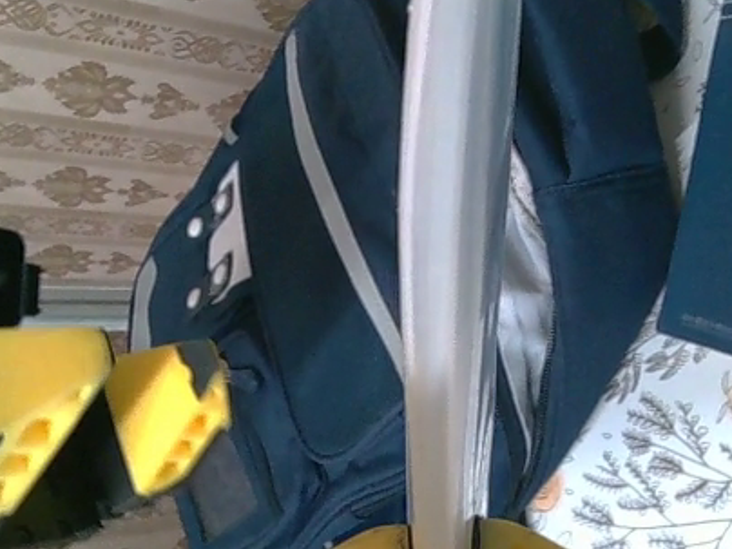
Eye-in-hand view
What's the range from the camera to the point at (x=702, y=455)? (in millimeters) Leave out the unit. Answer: 257
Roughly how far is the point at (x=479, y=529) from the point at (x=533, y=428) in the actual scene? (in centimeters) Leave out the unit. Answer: 20.5
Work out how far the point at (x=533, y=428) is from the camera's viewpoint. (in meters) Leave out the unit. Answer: 0.281
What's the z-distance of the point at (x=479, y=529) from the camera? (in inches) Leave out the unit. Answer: 3.4
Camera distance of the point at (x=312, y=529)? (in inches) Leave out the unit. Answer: 15.5
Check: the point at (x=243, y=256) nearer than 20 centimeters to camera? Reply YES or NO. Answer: NO.
